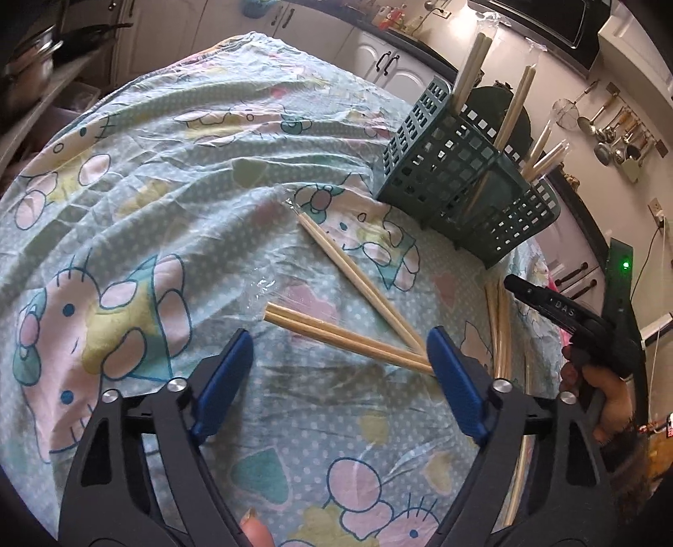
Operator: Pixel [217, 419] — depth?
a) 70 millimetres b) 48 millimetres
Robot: a)
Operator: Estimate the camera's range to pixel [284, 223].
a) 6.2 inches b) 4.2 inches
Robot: a)
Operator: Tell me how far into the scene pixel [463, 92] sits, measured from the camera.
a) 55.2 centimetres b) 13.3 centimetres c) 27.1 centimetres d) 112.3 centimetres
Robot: b)
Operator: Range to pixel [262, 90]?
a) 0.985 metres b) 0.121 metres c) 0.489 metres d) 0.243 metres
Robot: d)
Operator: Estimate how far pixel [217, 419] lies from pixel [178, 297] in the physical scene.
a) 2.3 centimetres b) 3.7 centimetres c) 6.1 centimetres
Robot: c)
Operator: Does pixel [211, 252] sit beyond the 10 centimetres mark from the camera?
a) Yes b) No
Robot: a)
